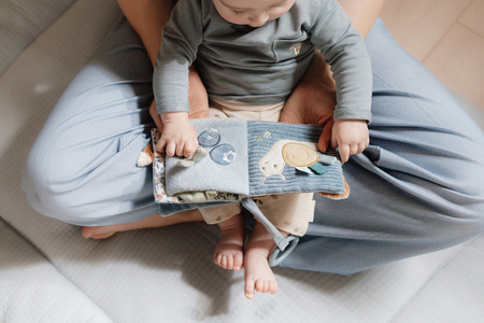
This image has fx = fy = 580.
Quick one: pixel 18,127 or pixel 397,135, which is farther out from the camera?
=> pixel 18,127
How far does the camera sit from the fabric activity book located at 246,167? [cm]
=> 91.8
Determine whether pixel 373,257 is positioned at a distance of less than 200 centimeters from the camera.
=> yes
How far back from the lens is pixel 400,247? [cm]
=> 101.5
How far does pixel 397,135 sit from the fabric activity book located at 246,167? [cm]
=> 26.3
